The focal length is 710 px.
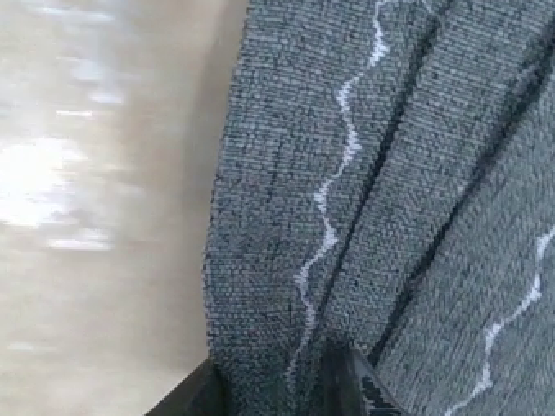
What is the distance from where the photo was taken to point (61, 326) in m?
0.145

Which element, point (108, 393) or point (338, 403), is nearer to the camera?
point (338, 403)

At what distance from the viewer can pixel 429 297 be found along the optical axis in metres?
0.141

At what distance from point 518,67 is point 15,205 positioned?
0.318ft

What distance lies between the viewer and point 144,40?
0.418 ft

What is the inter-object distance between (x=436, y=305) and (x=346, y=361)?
2.2cm

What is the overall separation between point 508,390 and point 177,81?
95 millimetres

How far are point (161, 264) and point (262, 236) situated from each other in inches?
0.89

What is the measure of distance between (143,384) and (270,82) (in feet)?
0.230

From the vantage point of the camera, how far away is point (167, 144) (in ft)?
0.439

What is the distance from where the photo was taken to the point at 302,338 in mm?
141

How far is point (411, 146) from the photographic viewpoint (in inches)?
5.13

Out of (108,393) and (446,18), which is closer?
(446,18)

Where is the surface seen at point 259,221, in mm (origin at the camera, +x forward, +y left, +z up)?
(133, 3, -3)

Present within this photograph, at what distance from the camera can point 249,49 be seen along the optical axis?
4.90 inches

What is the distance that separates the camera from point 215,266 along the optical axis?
5.38 inches

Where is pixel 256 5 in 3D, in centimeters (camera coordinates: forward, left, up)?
(12.3, 0.3, 3.4)

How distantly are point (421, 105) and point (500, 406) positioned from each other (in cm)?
7.0

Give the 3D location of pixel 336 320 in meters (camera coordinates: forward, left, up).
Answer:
(0.141, -0.012, -0.023)

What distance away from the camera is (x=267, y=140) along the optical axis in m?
0.128
